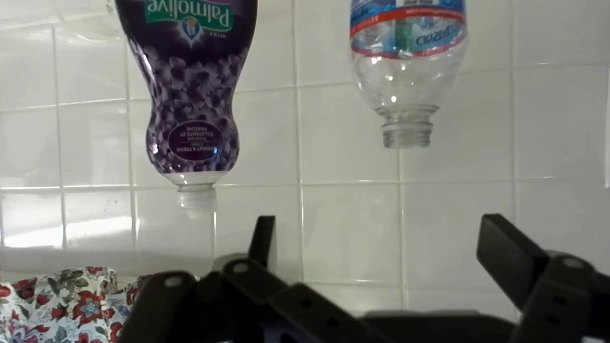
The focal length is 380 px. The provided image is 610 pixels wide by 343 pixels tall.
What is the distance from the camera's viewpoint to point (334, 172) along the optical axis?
413 mm

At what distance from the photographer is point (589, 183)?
1.150 ft

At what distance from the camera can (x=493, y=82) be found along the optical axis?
0.367 m

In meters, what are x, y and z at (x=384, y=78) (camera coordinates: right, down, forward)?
(0.040, -0.047, 0.192)

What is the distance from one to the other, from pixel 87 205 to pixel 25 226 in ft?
0.365

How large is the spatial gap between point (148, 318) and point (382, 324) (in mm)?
57

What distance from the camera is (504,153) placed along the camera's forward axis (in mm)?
368

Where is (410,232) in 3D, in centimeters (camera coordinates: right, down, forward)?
(11.1, 6.4, 39.4)

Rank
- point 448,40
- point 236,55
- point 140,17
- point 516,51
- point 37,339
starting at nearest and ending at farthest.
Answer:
point 448,40 < point 140,17 < point 236,55 < point 516,51 < point 37,339

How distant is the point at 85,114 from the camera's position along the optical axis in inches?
19.62

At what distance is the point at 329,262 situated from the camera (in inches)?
16.43

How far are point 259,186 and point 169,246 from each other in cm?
14.2

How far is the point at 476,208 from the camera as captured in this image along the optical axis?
0.377 metres

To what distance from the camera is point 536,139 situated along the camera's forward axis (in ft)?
1.180

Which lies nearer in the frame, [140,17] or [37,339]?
[140,17]

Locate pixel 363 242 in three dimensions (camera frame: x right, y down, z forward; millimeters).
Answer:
(63, 77, 407)

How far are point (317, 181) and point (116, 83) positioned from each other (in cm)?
28.8

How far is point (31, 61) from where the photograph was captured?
518 mm

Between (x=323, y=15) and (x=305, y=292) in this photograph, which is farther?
(x=323, y=15)

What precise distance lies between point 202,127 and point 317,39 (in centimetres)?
20.5

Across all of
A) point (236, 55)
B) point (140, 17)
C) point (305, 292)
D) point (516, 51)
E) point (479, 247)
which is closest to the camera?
point (305, 292)

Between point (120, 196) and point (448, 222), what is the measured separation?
39.7 centimetres

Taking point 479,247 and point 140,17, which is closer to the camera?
point 479,247
